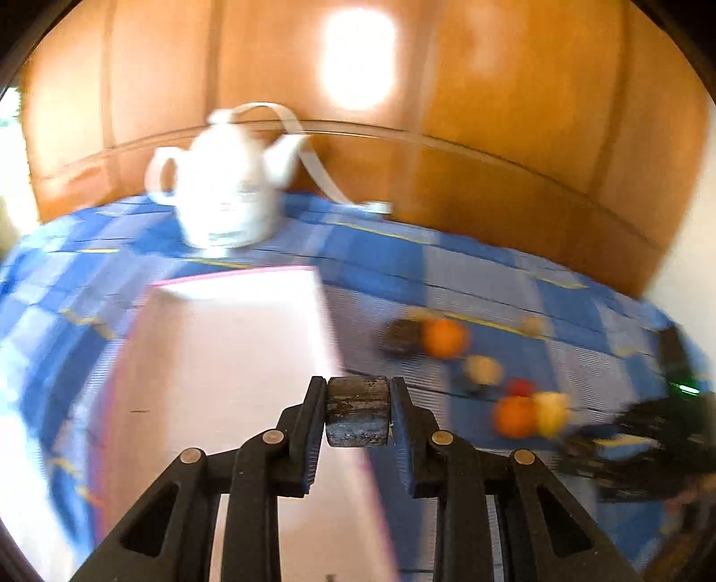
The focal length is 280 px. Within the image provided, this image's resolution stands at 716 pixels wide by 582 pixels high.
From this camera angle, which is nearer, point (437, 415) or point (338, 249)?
point (437, 415)

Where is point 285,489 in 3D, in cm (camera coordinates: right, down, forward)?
(-2.0, 5.0, 6.4)

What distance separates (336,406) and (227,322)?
194 millimetres

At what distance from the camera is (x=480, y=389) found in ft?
0.736

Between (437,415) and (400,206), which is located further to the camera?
(400,206)

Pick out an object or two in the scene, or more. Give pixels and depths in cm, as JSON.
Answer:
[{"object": "pink tray", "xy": [215, 358], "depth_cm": 22.5}, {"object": "wooden wall", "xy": [492, 112], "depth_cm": 32.4}, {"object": "dark cut fruit chunk", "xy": [356, 417], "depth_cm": 11.1}, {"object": "white kettle", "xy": [223, 188], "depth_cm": 28.6}]

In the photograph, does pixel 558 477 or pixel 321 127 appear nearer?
pixel 558 477

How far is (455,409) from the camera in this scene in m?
0.223

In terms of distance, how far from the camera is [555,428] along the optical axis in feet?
0.588

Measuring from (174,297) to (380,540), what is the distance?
302 mm

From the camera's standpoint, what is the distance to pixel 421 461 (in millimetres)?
74

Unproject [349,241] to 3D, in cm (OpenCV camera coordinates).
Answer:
(-1.0, -10.6, 39.8)

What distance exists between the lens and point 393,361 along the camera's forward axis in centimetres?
25.3

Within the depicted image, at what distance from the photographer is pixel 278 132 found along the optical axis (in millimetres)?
407

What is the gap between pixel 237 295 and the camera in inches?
11.20

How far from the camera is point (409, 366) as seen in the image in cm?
25.2

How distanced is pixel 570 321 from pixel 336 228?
40.6 cm

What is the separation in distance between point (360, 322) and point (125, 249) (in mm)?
392
